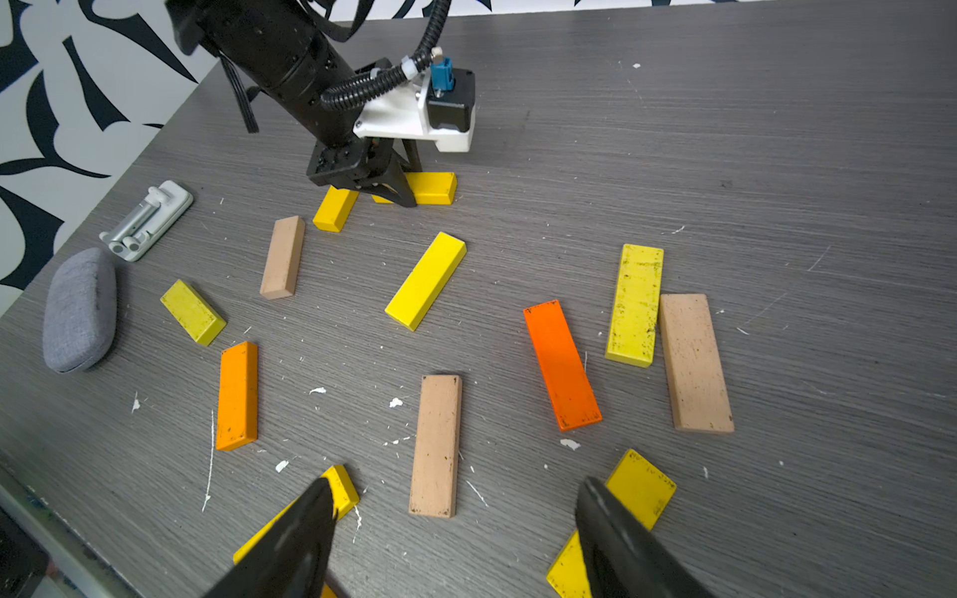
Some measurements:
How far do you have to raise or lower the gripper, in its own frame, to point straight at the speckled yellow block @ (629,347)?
0.044 m down
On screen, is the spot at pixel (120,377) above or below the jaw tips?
above
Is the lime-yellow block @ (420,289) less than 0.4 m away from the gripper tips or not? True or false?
true
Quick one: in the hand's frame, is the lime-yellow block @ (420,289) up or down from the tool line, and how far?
0.036 m down
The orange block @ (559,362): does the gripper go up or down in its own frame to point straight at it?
down
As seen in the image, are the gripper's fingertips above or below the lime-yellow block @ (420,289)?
below
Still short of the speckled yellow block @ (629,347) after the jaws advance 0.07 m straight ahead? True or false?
true
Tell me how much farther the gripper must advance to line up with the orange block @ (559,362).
0.136 m
